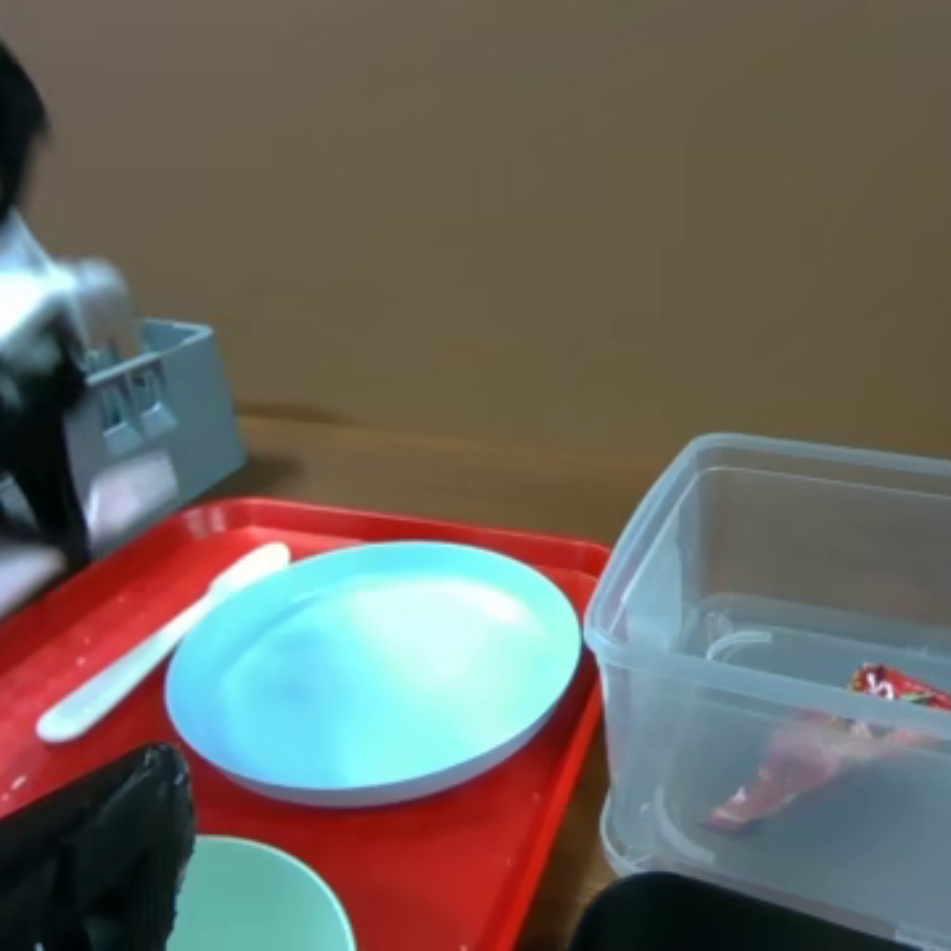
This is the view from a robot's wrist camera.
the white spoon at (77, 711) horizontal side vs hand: left
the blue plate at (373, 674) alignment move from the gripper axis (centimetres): left 10.8, then down 17.9
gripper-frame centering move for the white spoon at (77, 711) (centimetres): left 23.0, then down 17.8
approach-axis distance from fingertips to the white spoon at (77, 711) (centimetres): 22.0
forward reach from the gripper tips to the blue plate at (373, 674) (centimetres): 25.0
